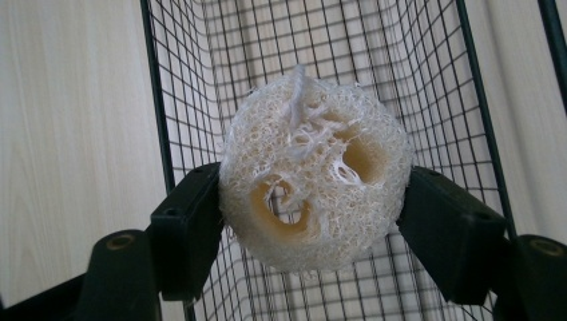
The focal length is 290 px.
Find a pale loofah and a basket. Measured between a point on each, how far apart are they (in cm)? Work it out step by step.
Pale loofah: pixel (317, 143), depth ~ 8.2 cm
Basket: pixel (392, 46), depth ~ 20.6 cm
Offset in the image plane ~ 10.3 cm
Depth offset = 20.6 - 8.2 = 12.4 cm
Straight-line distance = sqrt(offset in the image plane**2 + depth offset**2) = sqrt(10.3**2 + 12.4**2) = 16.1 cm
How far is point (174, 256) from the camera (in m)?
0.07
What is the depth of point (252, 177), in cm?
8.3
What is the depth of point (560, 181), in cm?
19.0
